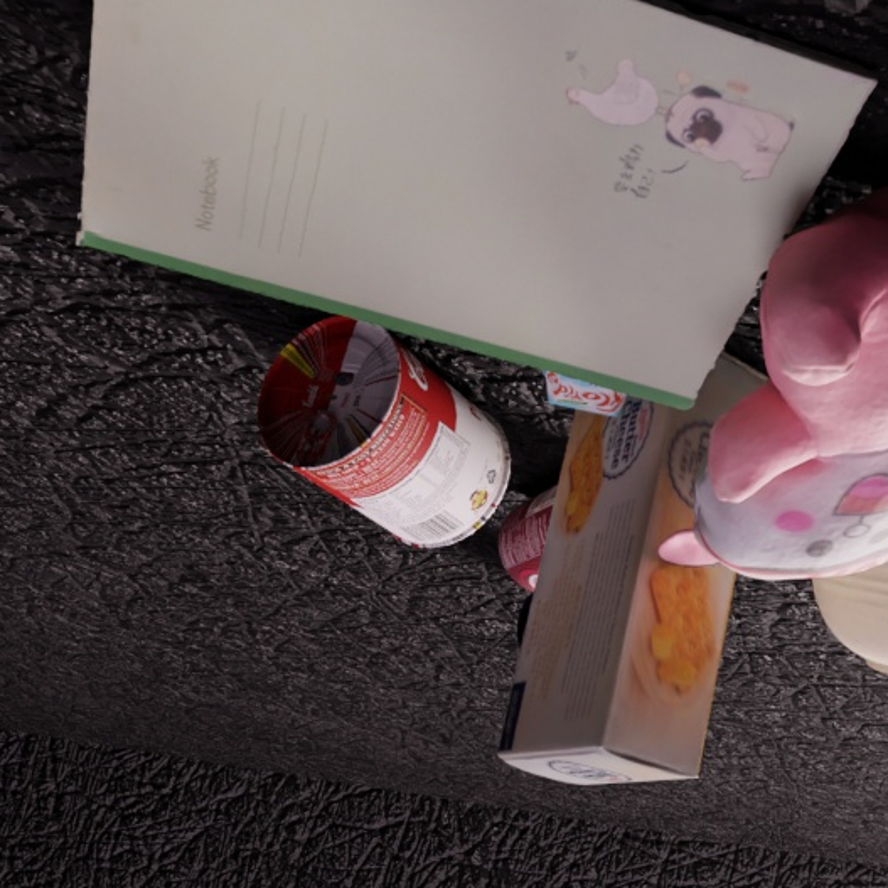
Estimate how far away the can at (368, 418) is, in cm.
82.6
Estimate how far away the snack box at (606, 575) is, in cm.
76.1
